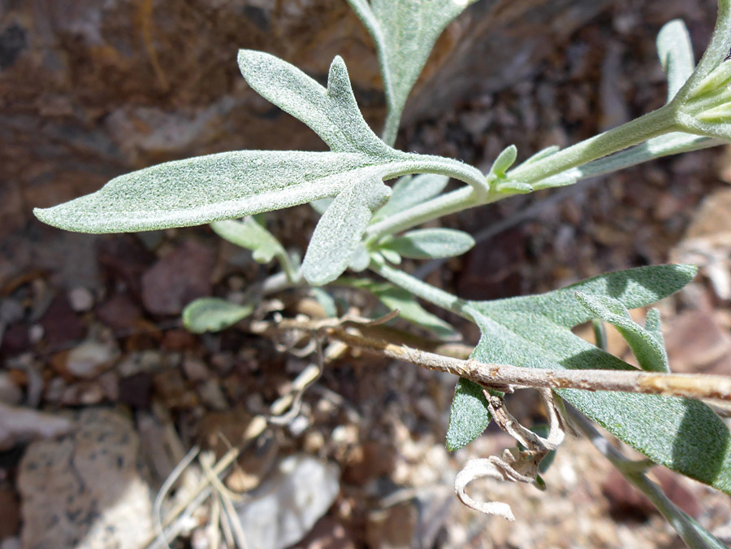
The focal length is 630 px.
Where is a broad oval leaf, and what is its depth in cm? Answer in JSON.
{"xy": [342, 230], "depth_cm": 7.5}
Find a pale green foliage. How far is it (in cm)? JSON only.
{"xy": [255, 167], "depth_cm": 7.6}
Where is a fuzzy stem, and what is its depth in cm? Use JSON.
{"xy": [598, 147], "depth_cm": 8.3}
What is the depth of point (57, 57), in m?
0.11
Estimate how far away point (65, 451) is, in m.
0.12
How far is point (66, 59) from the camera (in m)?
0.12
